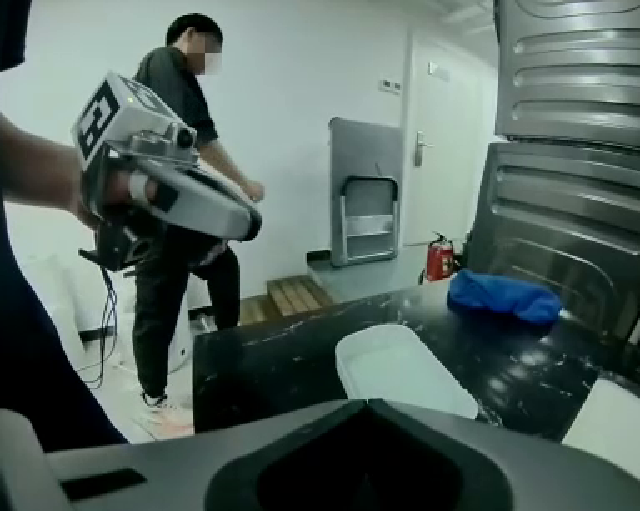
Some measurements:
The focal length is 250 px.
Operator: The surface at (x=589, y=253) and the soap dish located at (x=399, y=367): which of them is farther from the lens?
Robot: The surface at (x=589, y=253) is more distant.
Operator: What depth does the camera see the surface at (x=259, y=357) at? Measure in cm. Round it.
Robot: Roughly 24 cm from the viewpoint.
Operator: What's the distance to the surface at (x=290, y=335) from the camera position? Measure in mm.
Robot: Roughly 276 mm.
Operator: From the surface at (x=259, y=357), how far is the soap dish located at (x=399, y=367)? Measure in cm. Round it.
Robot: approx 14 cm
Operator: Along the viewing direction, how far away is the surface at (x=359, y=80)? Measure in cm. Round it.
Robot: Close to 180 cm.
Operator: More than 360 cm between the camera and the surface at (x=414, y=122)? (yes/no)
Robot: no
